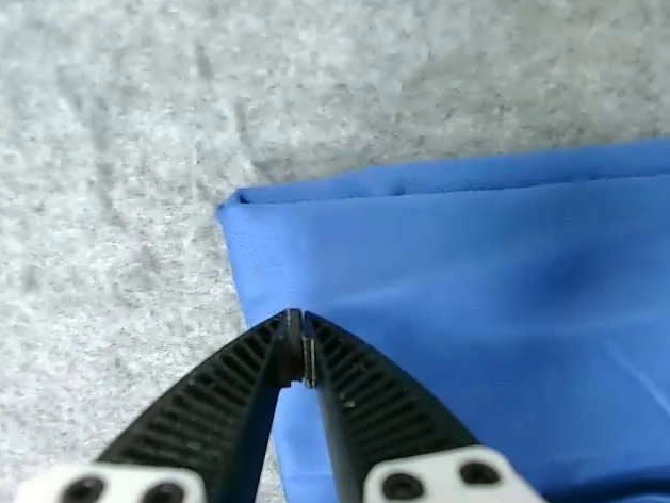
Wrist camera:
**Question:** Range to the blue shirt near (472, 284), in mm? No need to be exact. Number only.
**Answer:** 145

**Question:** How far off is the point at (506, 55) from whoever took this picture, in mm? No need to be exact. Number only.
**Answer:** 127

**Question:** How far do you reckon the blue shirt near (472, 284) is from the point at (308, 16), in mm? No need to be exact. Number only.
**Answer:** 87

**Question:** What is the true 3D distance from the point at (506, 55) to the point at (45, 204), in mm? No need to be exact. Number only.
**Answer:** 137

**Question:** I want to know how far the point at (308, 16) is from the camera. I need it in mm. No need to be exact. Number only.
**Answer:** 121

**Question:** The point at (45, 204) is how far from the camera, in mm? No need to be exact. Number only.
**Answer:** 143

**Question:** Where along the depth axis is the point at (56, 147), counting from the camera, in mm? No need to be exact. Number only.
**Answer:** 135

**Question:** How far is the point at (520, 273) from where the picture was taken, in mm? No need to be exact. Number only.
**Answer:** 144

